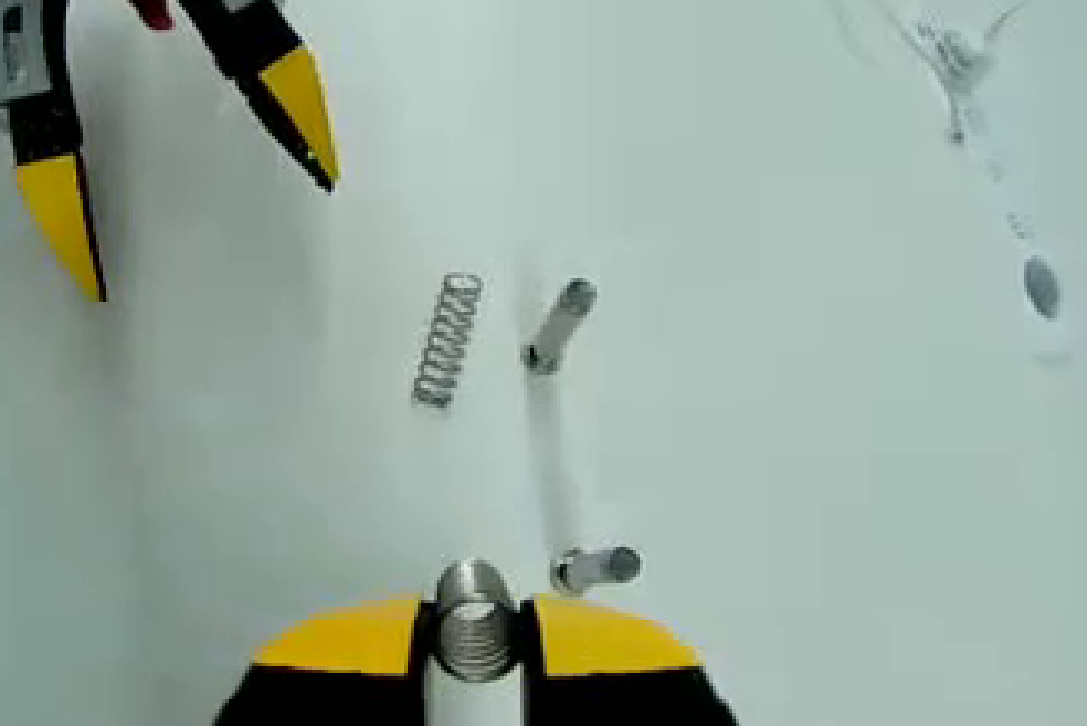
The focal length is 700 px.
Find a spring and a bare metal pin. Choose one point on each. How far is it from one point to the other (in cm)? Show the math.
Spring: at (449, 333), depth: about 27.3 cm
Bare metal pin: at (545, 356), depth: about 26.1 cm
Gap in the image plane: about 3.7 cm
Depth gap = 27.3 - 26.1 = 1.2 cm
Straight-line distance = sqrt(gap in the image plane^2 + depth gap^2) = sqrt(3.7^2 + 1.2^2) = 3.9 cm
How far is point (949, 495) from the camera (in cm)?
26.7
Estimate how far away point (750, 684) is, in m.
0.224
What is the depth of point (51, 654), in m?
0.194
